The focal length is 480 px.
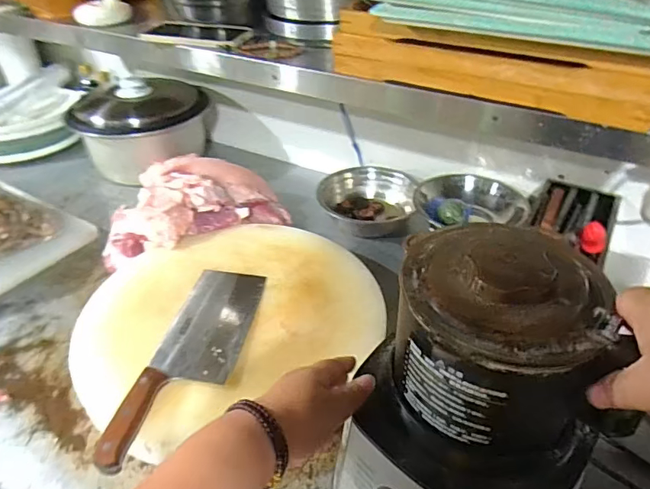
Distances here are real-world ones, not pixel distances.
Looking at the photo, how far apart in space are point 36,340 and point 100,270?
157 millimetres

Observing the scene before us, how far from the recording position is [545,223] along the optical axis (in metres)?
0.72

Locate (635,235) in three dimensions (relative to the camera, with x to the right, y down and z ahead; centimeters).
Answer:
(67.6, -1.9, 104.5)

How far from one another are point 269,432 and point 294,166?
89.1 centimetres

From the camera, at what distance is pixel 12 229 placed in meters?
0.79

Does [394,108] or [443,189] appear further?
[394,108]

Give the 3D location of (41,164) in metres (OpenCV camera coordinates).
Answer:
(-0.675, -0.190, 1.142)

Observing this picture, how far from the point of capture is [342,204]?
94.9 centimetres

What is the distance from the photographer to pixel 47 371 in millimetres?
656

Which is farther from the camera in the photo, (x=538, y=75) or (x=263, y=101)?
(x=263, y=101)

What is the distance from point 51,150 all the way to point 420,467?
1.14 metres

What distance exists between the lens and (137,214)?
2.649ft

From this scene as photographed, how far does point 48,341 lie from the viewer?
0.70m

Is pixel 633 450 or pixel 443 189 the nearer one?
pixel 633 450

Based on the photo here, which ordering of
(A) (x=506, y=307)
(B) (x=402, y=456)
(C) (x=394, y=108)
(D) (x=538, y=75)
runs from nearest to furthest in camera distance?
(A) (x=506, y=307) → (B) (x=402, y=456) → (D) (x=538, y=75) → (C) (x=394, y=108)

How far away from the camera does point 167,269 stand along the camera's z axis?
72.4cm

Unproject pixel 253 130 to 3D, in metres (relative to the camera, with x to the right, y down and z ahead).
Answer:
(-0.167, -0.267, 1.122)

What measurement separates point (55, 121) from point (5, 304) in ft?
1.79

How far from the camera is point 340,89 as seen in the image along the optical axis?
3.155 ft

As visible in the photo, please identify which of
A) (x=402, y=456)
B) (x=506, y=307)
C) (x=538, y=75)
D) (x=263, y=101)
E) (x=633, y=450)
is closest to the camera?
(x=506, y=307)

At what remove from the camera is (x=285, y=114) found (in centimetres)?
108.2

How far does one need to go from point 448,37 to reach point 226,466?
0.49 metres
